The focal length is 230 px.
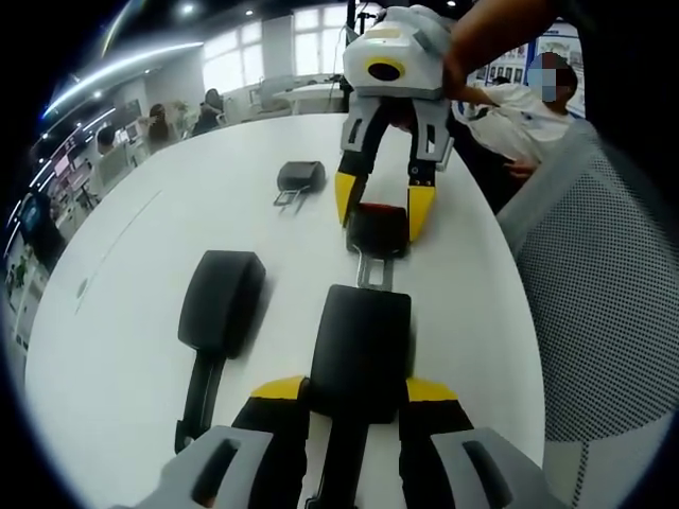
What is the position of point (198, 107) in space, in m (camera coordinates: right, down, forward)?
(-2.387, -2.602, 2.210)

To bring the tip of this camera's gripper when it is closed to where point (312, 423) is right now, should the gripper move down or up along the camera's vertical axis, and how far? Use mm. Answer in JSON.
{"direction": "down", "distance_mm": 28}

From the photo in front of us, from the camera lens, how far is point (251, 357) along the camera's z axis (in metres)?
0.130

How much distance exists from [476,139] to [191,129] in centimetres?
377.3

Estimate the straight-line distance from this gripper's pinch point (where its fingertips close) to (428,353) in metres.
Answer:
0.051

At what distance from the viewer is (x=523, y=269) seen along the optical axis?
0.634 feet

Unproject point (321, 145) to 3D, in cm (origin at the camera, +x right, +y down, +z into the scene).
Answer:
(-5.0, -22.9, 35.9)

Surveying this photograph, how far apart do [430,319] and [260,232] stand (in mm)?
171

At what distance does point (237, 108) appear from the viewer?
261.3 cm

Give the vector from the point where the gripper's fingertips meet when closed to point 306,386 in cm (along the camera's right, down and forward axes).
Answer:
(-2.4, -0.4, -2.1)

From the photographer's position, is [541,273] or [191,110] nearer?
[541,273]

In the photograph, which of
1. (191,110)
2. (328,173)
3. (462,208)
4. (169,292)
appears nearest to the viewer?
(169,292)

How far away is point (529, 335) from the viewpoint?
13.5cm

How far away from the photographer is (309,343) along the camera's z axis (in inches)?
5.46

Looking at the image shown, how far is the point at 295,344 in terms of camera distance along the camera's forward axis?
138 mm

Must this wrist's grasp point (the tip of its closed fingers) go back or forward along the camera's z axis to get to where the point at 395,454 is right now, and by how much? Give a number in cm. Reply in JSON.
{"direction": "back", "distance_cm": 2.2}

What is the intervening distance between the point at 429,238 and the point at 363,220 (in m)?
0.067

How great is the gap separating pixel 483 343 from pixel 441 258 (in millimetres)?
82

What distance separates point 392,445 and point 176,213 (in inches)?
13.93

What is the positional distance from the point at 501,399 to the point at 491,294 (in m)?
0.088

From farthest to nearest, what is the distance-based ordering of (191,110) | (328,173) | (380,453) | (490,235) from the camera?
(191,110)
(328,173)
(490,235)
(380,453)

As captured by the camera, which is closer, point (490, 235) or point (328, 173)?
point (490, 235)

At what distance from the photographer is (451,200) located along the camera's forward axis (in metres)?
0.246

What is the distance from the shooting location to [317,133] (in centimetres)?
42.0

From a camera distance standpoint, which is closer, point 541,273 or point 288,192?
point 541,273

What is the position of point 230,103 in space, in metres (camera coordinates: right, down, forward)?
(-1.953, -2.768, 2.512)

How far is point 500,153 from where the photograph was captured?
737 mm
